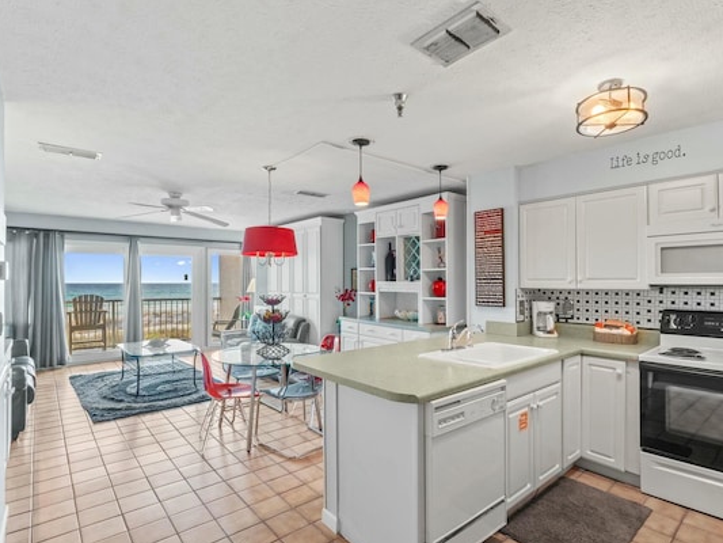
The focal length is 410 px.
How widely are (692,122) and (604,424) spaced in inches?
82.0

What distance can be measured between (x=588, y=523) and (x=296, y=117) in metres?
2.96

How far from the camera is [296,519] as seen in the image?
2348mm

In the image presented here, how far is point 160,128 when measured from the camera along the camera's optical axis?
112 inches

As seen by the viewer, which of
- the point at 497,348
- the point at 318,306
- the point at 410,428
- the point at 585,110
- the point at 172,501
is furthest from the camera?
the point at 318,306

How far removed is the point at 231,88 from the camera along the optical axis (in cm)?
226

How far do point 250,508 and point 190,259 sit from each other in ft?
20.3

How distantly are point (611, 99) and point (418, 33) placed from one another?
1069mm

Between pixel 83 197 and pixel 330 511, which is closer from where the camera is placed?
pixel 330 511

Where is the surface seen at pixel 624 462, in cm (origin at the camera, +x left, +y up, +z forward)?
(-174, -126, 263)

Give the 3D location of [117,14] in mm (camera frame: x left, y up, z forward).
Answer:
(946, 998, 1636)

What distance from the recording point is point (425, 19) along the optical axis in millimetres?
1636

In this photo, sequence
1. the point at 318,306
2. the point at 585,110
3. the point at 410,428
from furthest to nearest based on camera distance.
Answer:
the point at 318,306
the point at 585,110
the point at 410,428

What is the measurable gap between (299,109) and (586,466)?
3125 millimetres

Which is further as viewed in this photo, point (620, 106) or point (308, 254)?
point (308, 254)

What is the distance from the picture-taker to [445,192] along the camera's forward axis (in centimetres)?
454

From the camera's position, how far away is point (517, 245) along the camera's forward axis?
3.63 m

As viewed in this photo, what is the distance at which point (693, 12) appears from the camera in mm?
1556

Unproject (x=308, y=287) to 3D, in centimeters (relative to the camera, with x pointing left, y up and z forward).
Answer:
(82, -24, 643)

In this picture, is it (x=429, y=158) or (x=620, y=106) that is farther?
(x=429, y=158)

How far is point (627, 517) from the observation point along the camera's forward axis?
7.49 feet

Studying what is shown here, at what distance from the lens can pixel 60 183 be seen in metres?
4.44

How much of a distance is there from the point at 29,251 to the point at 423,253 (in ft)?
19.5
